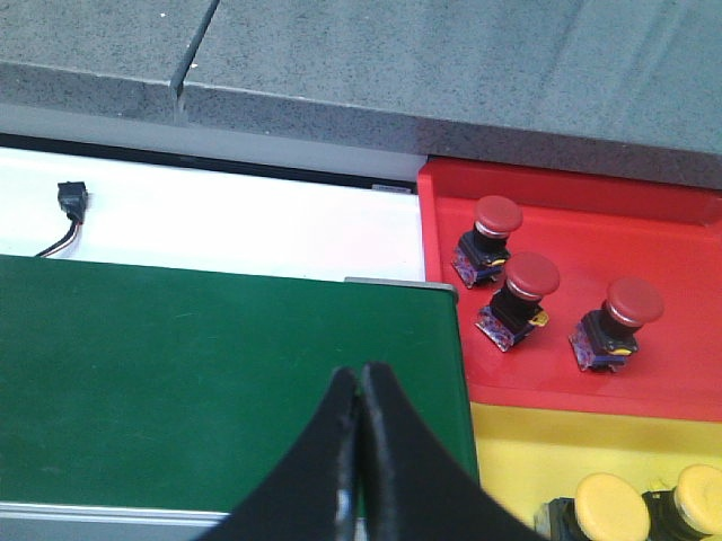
Checking alignment with the yellow button at <613, 513>: does the arm go left or right? Answer: Right.
How far forward, along the gripper's axis, is the yellow tray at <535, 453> from the tips of the jaws? Answer: Around 21.1 centimetres.
How far should you strafe to line up with the yellow tray? Answer: 11.5 centimetres right.
